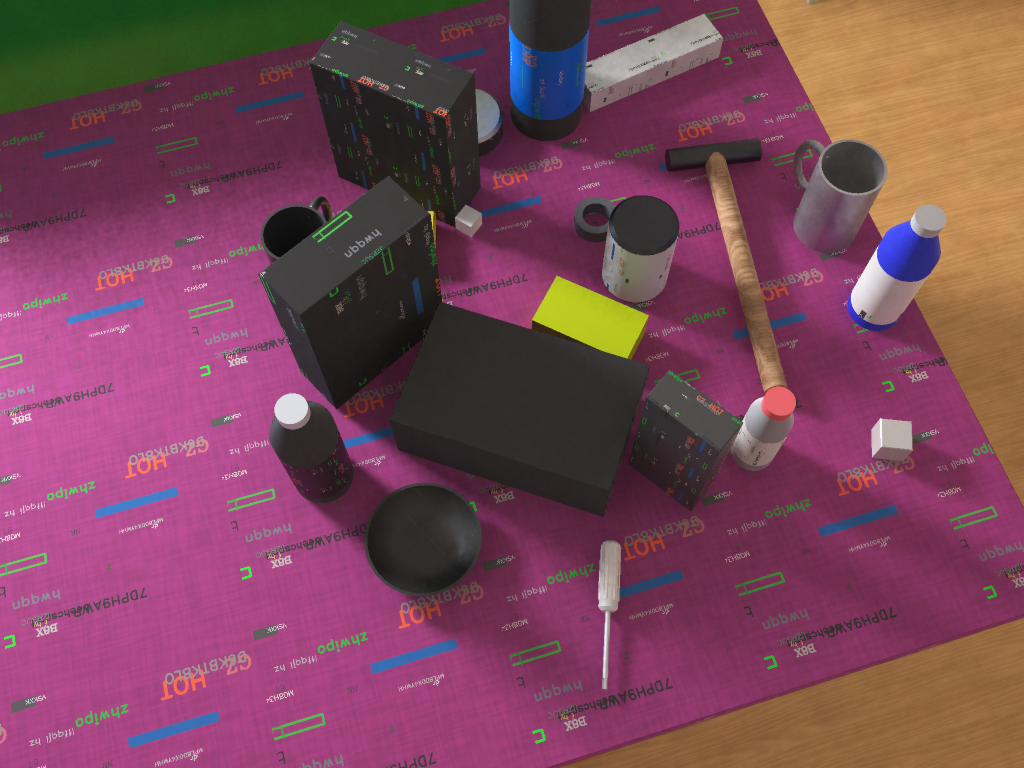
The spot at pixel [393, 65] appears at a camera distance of 1087 mm.
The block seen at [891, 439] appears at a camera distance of 1093 mm.
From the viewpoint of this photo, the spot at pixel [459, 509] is 1082 mm away.
